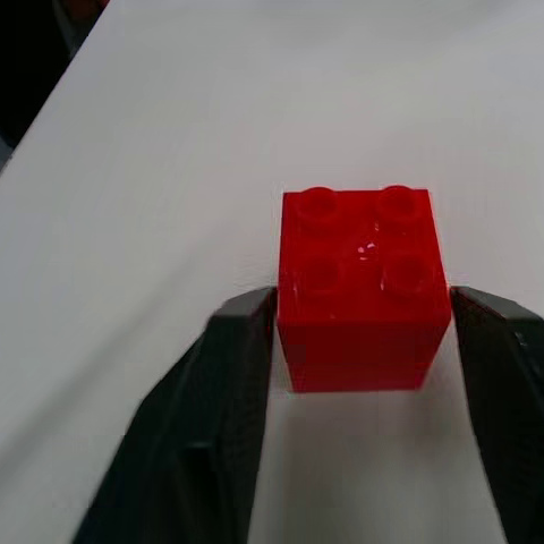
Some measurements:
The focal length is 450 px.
The red cube at pixel (363, 290) width?
[A] 9.0 centimeters
[B] 5.4 centimeters
[C] 2.0 centimeters
[D] 3.3 centimeters
Answer:
[D] 3.3 centimeters
What's the range from the camera to the red cube at pixel (363, 290)?
[A] 16.4 centimeters
[B] 4.6 centimeters
[C] 8.7 centimeters
Answer:
[C] 8.7 centimeters
